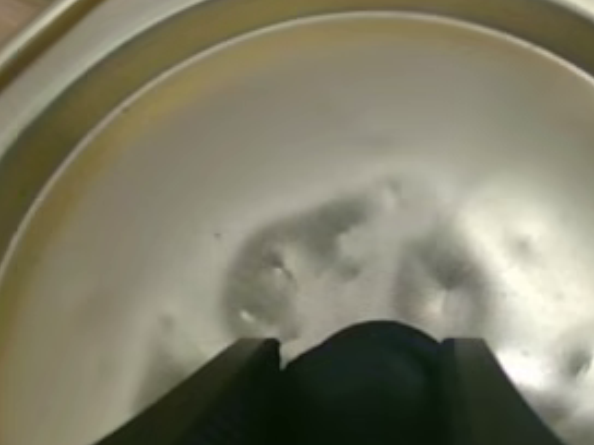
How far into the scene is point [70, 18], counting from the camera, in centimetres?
15.0 centimetres

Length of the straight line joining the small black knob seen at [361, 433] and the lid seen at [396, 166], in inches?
1.9 inches

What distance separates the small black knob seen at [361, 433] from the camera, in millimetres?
119 millimetres

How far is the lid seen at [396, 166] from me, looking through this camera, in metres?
0.146 metres

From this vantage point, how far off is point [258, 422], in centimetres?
11.7 centimetres

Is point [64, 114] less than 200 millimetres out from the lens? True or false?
true

